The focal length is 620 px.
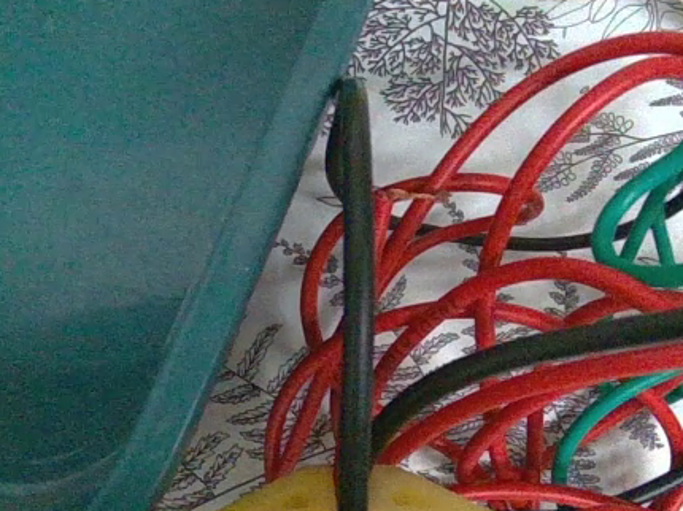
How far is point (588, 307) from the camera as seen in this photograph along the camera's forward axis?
0.124m

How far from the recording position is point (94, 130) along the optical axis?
14.1 cm

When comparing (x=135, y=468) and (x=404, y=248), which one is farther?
(x=404, y=248)

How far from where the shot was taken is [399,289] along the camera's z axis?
13.9cm

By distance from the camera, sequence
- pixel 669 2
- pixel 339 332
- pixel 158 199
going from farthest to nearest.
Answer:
pixel 669 2, pixel 158 199, pixel 339 332

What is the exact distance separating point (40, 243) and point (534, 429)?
4.39 inches

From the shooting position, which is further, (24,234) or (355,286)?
(24,234)

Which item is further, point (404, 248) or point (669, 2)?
point (669, 2)

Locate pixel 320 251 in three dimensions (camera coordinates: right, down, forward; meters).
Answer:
(-0.005, -0.001, 0.134)

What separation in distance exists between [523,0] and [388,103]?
0.152ft

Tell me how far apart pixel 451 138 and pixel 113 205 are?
0.261 ft

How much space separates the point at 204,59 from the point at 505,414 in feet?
0.341

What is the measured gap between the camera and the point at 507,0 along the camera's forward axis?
15.9cm

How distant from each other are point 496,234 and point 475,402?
3.5cm

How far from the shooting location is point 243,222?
7.3cm

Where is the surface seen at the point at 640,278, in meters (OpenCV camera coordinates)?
(0.048, 0.004, 0.098)

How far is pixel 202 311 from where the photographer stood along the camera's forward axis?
0.073m

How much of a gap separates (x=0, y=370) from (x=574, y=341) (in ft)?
0.370

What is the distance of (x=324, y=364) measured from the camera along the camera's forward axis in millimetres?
117

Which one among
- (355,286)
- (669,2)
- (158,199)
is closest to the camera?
(355,286)

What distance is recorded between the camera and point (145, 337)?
0.425 ft

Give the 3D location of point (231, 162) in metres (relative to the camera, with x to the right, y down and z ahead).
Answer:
(-0.025, -0.021, 0.141)

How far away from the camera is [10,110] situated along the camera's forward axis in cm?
14.2
